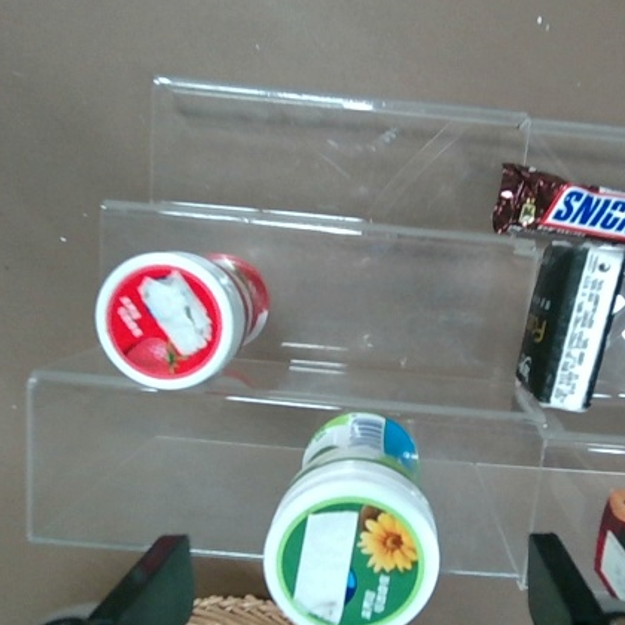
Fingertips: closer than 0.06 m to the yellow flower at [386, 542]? yes
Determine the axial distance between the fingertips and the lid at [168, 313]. 0.075 m
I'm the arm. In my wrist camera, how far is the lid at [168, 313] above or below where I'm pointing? 0.056 m up
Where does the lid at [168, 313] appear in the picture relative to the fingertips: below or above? above
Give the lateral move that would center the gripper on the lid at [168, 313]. 0.080 m left
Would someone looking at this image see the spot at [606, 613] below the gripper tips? yes
